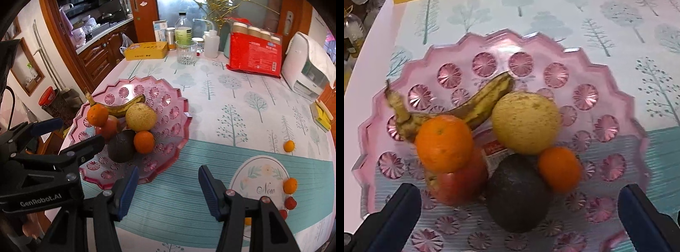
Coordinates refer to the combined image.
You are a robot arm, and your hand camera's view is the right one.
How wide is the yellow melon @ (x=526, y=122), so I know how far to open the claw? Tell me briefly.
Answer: The yellow melon @ (x=526, y=122) has a width of 6.5cm.
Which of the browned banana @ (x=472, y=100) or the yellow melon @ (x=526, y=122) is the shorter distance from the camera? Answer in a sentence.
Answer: Measured from the camera, the closer of the browned banana @ (x=472, y=100) and the yellow melon @ (x=526, y=122) is the yellow melon.
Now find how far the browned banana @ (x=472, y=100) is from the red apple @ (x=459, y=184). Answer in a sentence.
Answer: As the crow flies, the red apple @ (x=459, y=184) to the browned banana @ (x=472, y=100) is 9.8cm.
